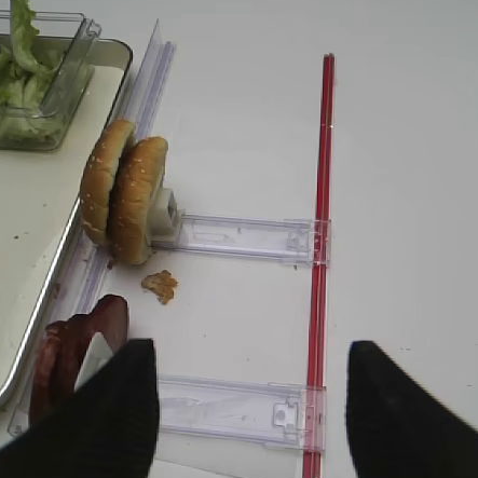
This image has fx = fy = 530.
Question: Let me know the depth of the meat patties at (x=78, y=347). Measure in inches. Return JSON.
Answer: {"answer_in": 11.6}

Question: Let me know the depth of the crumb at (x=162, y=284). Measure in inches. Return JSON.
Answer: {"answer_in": 14.9}

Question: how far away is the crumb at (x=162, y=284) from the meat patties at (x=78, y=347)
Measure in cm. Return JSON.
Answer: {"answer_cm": 9.4}

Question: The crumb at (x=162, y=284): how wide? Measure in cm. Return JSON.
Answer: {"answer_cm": 2.5}

